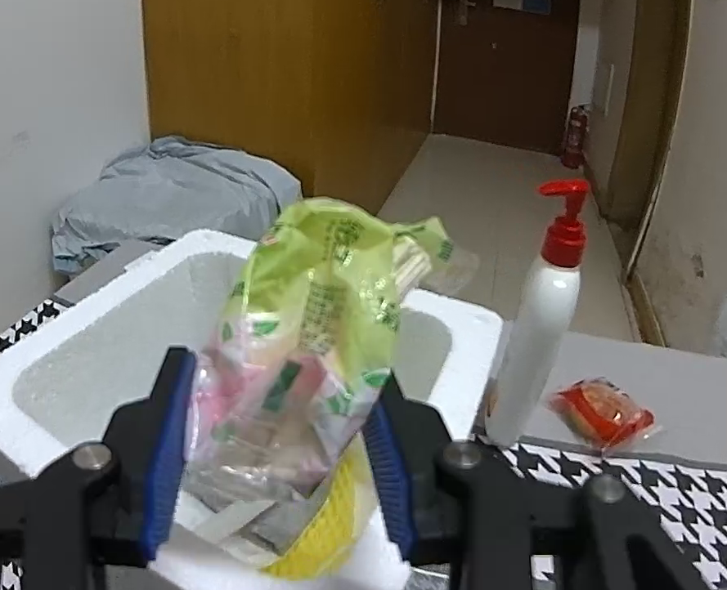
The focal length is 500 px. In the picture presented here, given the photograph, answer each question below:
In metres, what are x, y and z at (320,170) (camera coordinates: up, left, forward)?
(0.376, 0.125, 1.483)

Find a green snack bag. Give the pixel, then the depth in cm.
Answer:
(316, 330), 10.8 cm

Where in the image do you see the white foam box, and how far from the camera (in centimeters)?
[78,379], 19.4 centimeters

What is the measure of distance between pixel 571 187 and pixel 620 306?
190.9 centimetres

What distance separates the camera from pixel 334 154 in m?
1.571

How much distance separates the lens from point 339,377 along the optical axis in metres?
0.102

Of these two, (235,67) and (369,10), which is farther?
(369,10)

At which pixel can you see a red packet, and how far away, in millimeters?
[602,412], 368 millimeters

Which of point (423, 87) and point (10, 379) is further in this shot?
point (423, 87)

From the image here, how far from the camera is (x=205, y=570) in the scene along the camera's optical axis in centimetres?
11.7

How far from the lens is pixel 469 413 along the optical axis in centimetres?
17.8

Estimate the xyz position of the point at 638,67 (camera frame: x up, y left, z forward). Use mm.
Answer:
(1107, -1503, 2152)

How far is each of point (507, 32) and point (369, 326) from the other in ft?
12.321

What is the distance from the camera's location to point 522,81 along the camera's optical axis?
334.0 cm

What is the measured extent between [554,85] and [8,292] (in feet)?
11.753

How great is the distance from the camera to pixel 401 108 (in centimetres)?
249.8

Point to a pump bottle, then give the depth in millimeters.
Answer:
(536, 330), 310 millimeters

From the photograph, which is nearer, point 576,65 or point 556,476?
point 556,476

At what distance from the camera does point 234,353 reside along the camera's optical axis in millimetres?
103

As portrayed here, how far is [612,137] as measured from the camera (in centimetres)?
258.0

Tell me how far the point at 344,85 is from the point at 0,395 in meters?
1.553
